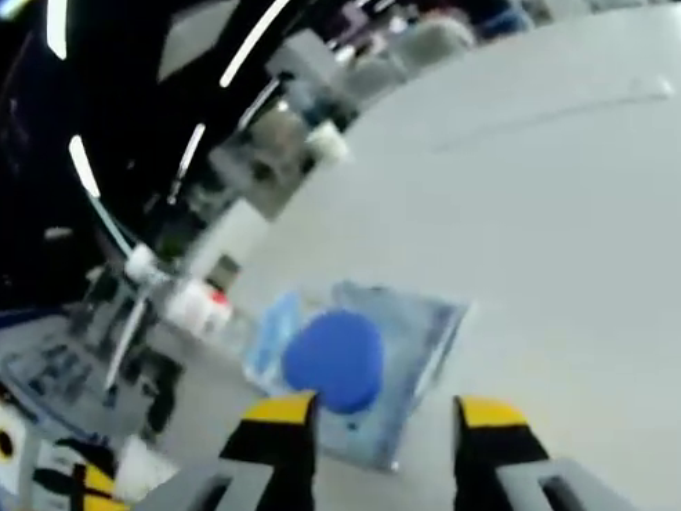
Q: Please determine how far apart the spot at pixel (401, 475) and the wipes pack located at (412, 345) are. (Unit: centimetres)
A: 7.7 cm.
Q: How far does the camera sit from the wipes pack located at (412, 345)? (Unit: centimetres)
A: 16.1 cm.
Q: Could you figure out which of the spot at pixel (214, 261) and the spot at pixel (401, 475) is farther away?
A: The spot at pixel (214, 261).
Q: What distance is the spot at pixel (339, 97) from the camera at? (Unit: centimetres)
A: 319.2 cm.
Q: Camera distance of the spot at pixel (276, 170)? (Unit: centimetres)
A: 360.5 cm.
